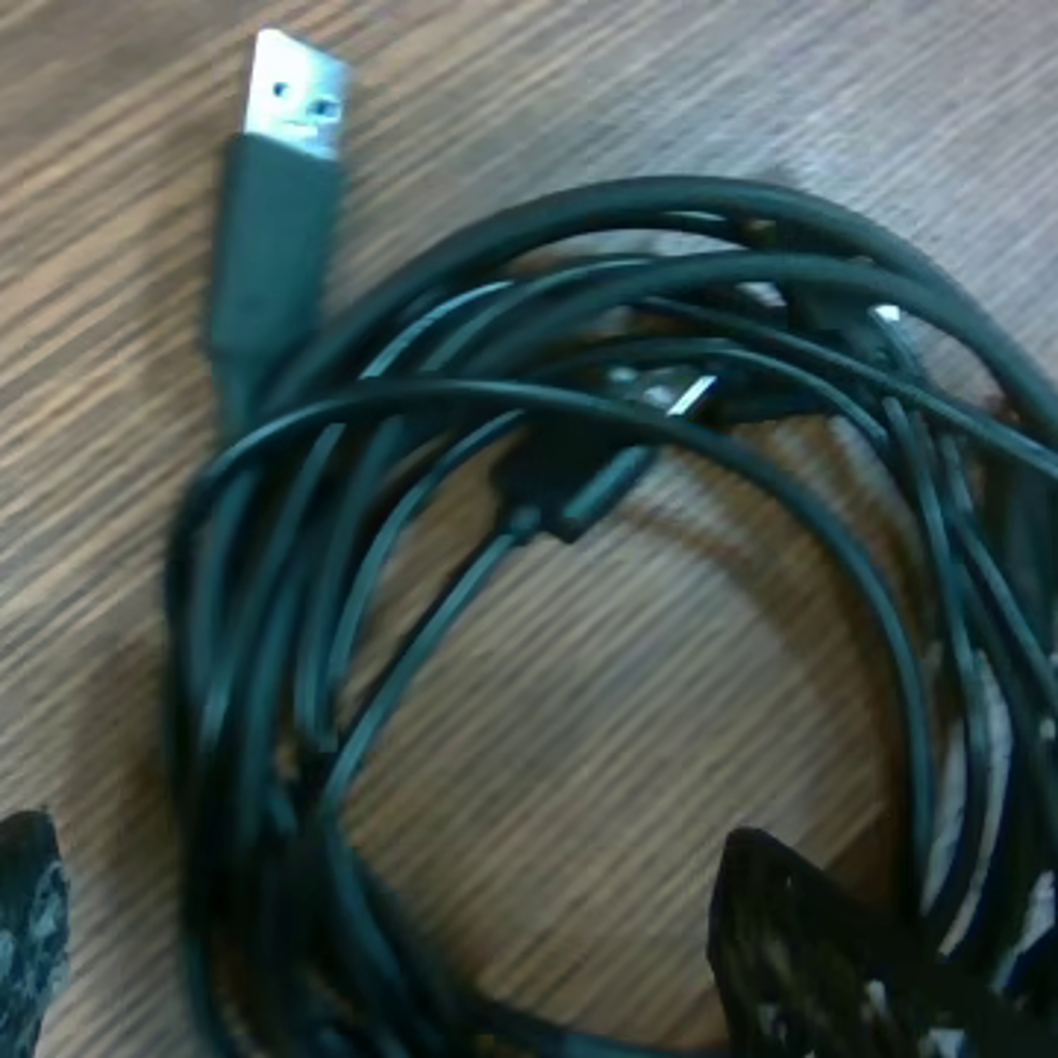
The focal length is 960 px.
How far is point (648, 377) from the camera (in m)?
0.119
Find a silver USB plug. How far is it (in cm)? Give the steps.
Location: (298, 74)
Opposite edges: (250, 86), (343, 102)
Span in the image = sqrt((343 - 250)^2 + (102 - 86)^2) = 94 px
True span: about 1.2 cm
Distance = focal length * true span / span in the image = 960 * 1.2 / 94 = 12.3 cm
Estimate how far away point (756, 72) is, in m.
0.143
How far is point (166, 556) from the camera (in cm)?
11.3
